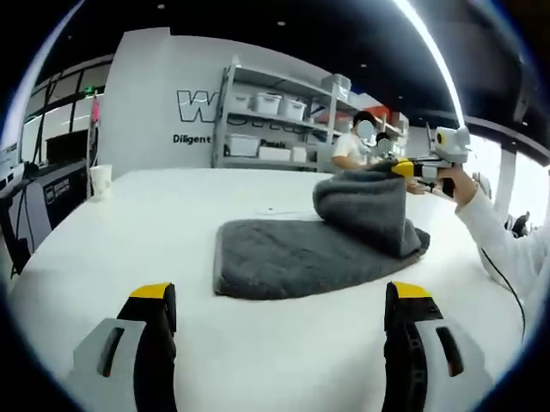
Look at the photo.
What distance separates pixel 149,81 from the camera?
58.4 in
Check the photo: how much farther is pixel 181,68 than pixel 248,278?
58.9 in
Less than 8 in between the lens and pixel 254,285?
Yes
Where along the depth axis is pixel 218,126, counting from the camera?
87.2 in
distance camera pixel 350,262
8.6 in
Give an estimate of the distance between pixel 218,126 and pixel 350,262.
97.3 in
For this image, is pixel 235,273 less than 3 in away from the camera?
No
